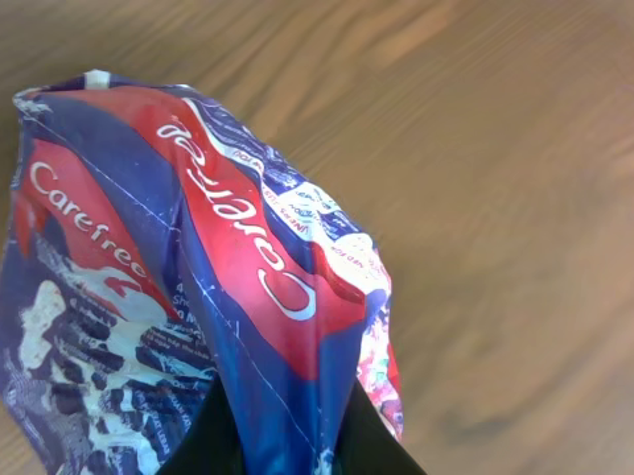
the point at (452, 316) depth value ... 10 in.
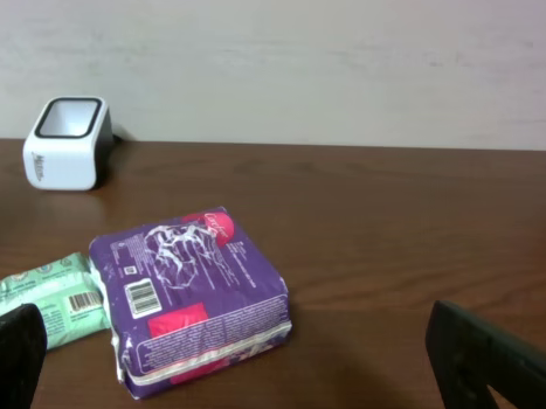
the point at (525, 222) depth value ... 19 in.
